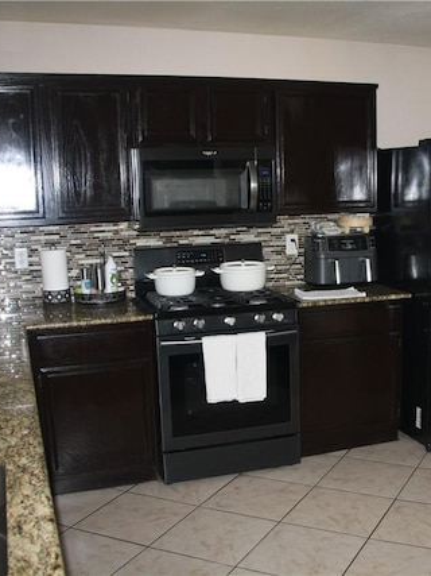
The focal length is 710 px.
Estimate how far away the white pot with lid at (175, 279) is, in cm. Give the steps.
Edge pixels: (146, 275), (203, 275)
Actual span ≈ 30.4 cm
Apparent span = 203 − 146 = 57 px
Depth = focal length × actual span / apparent span = 710 × 30.4 / 57 = 378.7 cm
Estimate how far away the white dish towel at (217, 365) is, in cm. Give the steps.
Edge pixels: (219, 335), (224, 402)
Actual span ≈ 33.8 cm
Apparent span = √((224 − 219)² + (402 − 335)²) = 67 px
Depth = focal length × actual span / apparent span = 710 × 33.8 / 67 = 358.2 cm
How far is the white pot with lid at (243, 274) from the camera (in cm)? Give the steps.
Edge pixels: (212, 270), (267, 270)
Actual span ≈ 30.4 cm
Apparent span = 267 − 212 = 55 px
Depth = focal length × actual span / apparent span = 710 × 30.4 / 55 = 392.4 cm
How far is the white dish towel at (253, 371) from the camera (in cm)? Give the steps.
Edge pixels: (251, 332), (251, 402)
Actual span ≈ 35.7 cm
Apparent span = 402 − 332 = 70 px
Depth = focal length × actual span / apparent span = 710 × 35.7 / 70 = 362.1 cm
